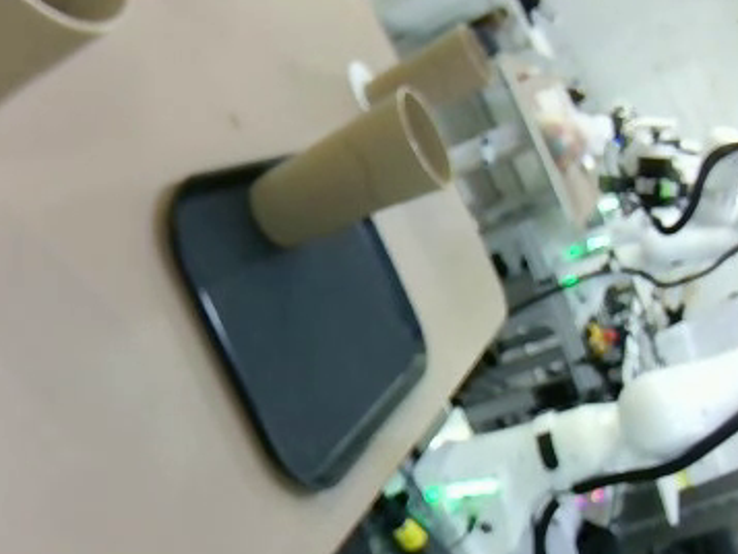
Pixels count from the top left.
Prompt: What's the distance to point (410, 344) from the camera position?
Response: 82.0 cm.

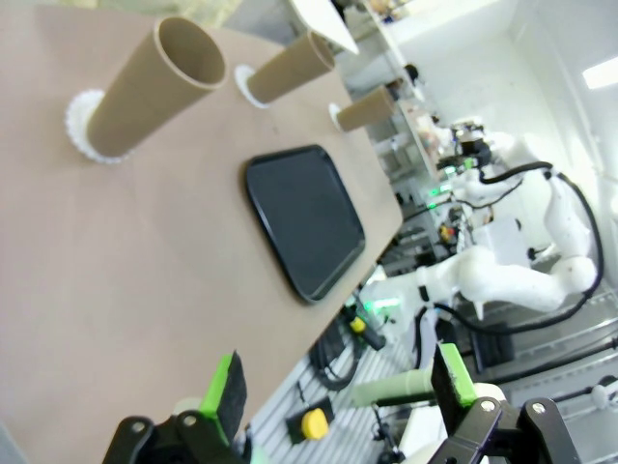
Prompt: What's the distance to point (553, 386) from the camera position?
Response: 289.8 cm.

